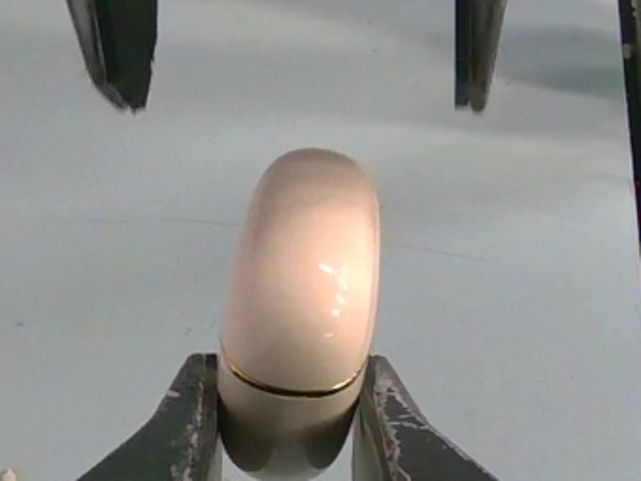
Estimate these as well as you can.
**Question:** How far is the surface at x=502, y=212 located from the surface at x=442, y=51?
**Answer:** Approx. 135 millimeters

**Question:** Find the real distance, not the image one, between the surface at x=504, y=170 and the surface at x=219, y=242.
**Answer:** Approx. 187 millimeters

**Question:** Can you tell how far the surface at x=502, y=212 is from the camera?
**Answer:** Approx. 500 millimeters

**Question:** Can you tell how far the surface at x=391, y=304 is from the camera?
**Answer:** Approx. 457 millimeters

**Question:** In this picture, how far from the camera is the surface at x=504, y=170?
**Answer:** Approx. 518 millimeters

